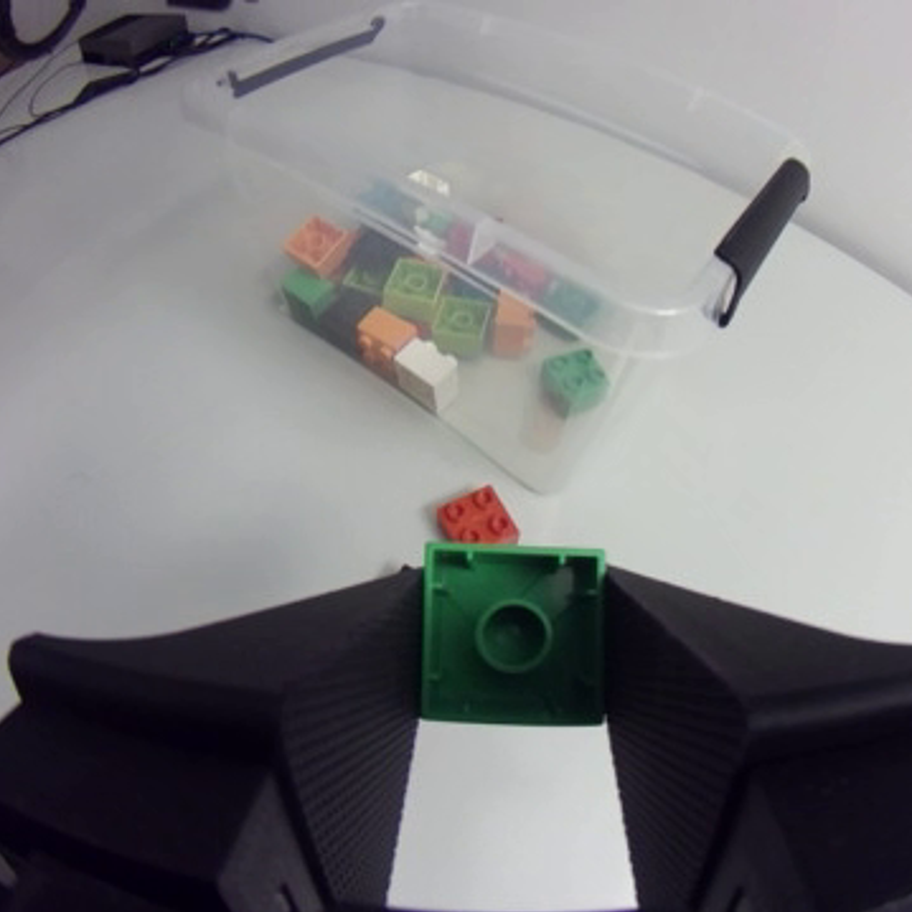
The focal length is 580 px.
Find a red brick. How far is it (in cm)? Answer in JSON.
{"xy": [476, 516], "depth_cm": 28.9}
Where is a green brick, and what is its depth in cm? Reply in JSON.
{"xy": [511, 633], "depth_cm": 9.2}
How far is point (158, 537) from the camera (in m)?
0.278
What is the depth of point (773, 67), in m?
0.417
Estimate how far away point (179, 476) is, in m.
0.300
